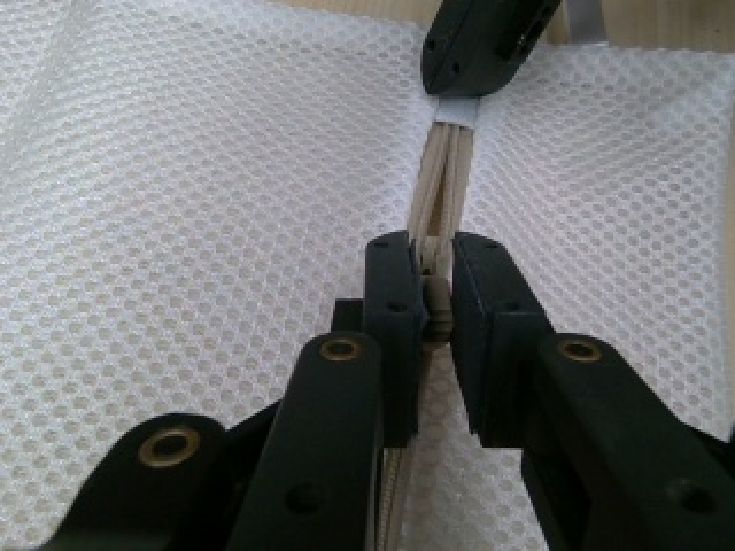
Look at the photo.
**Question:** I'm trying to figure out if the spot at pixel (667, 109) or the spot at pixel (370, 398) is closer to the camera. Which? Tell me briefly.
**Answer:** The spot at pixel (370, 398).

**Question:** Need to know if the spot at pixel (325, 44) is further from the camera than the spot at pixel (706, 377). Return a boolean.
**Answer:** True

**Question:** Estimate the distance between the camera and the spot at pixel (35, 219). Measure in meters. A rough figure will do. Tell me briefly.
**Answer:** About 0.13m from the camera.

**Question:** I'd like the distance from the camera to the spot at pixel (90, 56). Measure in meters. A rough figure will do. Tell me briefly.
**Answer:** Somewhere near 0.15m.

**Question:** What distance is the spot at pixel (269, 81) from the camera at? Measure in meters. A rough figure will do. Tell me briefly.
**Answer:** It's roughly 0.15m from the lens.

**Question:** Straight-line distance, the spot at pixel (325, 44) to the spot at pixel (370, 398)? Measure in meters. A rough figure will do. Tell me briefly.
**Answer:** Straight line: 0.13m.

